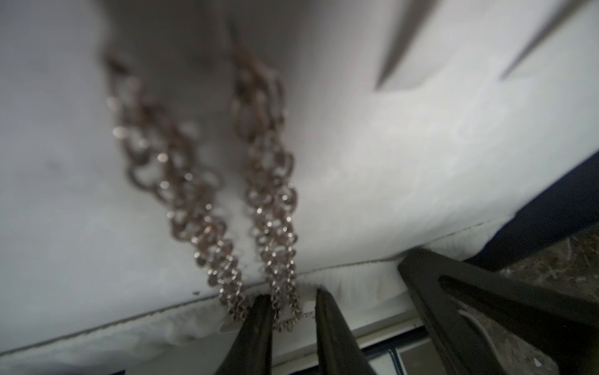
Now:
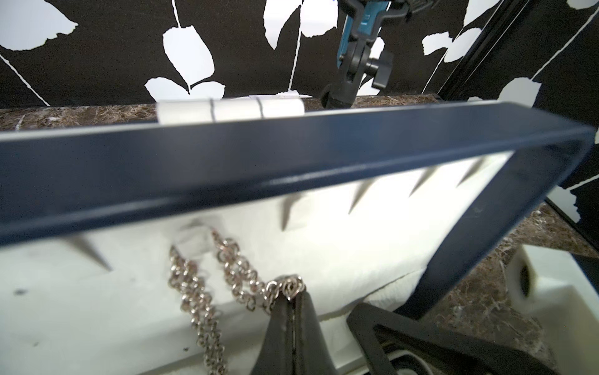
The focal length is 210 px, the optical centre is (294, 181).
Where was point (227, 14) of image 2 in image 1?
out of view
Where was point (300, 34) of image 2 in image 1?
out of view
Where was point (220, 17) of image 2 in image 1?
out of view
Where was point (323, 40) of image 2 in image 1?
out of view
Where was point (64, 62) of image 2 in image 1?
out of view
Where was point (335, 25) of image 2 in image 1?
out of view
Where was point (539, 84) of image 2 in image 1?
out of view
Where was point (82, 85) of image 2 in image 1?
out of view
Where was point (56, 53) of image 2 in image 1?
out of view
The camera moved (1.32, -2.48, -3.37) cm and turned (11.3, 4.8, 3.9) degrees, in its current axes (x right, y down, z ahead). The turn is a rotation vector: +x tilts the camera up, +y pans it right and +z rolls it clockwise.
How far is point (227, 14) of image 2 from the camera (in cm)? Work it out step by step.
In image 1: out of view, so can't triangulate
Estimated depth ≈ 34.0 cm
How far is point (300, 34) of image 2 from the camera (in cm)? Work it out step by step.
In image 1: out of view, so can't triangulate
Estimated depth ≈ 38.9 cm
